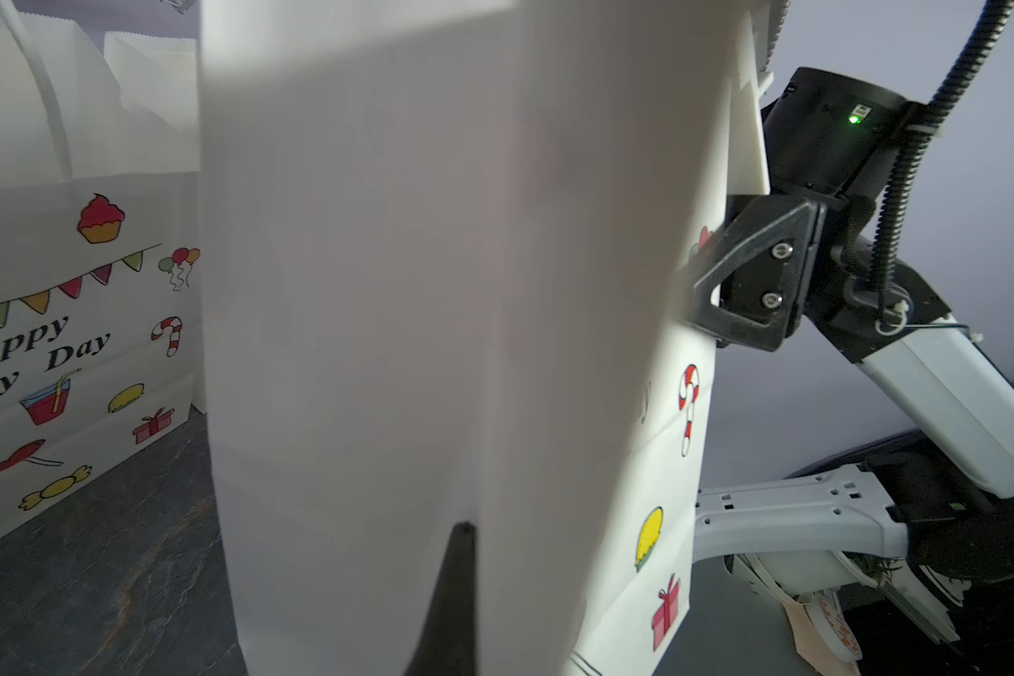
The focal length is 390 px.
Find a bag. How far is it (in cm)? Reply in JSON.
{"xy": [53, 253], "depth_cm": 18.5}
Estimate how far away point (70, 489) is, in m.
0.303
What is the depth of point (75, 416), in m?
0.260
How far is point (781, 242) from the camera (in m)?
0.158
